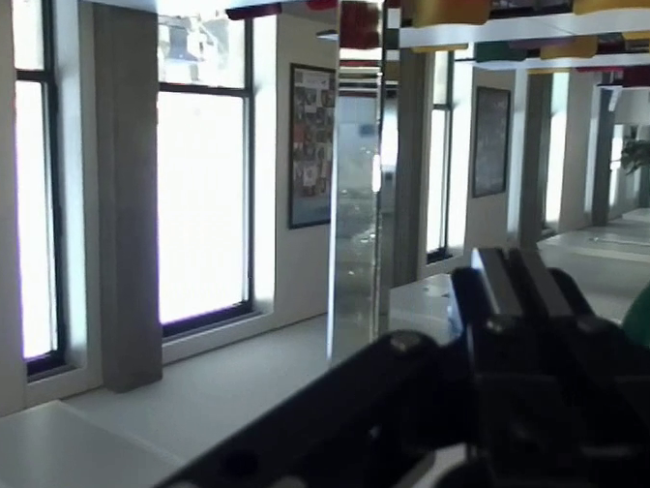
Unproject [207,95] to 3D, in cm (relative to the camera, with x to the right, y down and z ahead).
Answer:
(-80.5, -103.4, 462.3)

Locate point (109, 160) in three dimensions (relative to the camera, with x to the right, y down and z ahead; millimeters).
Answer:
(-1183, -469, 3760)

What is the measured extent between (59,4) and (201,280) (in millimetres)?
2034

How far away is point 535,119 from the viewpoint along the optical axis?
23.719 feet

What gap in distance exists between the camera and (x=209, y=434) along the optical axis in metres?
3.46

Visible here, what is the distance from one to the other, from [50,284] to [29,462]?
196.8 cm

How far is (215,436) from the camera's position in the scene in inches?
135.95

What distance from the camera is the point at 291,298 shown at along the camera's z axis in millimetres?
5229

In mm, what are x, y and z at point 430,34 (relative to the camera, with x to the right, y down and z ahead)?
(680, -1339, 4127)

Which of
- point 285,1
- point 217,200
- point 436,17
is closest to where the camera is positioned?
point 285,1

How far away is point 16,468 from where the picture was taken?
218.1 centimetres

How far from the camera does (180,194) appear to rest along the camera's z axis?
4584 millimetres

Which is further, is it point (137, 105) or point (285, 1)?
point (137, 105)

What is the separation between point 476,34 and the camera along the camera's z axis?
408.7 centimetres

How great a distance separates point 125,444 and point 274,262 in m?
2.78

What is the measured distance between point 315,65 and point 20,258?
2.56 m

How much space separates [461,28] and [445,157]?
284.6 cm

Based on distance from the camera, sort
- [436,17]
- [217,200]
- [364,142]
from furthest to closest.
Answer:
[217,200], [436,17], [364,142]

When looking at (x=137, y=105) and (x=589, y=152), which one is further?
(x=589, y=152)

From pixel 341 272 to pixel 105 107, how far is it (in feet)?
12.01

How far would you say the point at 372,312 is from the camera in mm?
337

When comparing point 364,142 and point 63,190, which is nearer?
point 364,142

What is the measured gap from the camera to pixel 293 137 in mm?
4996
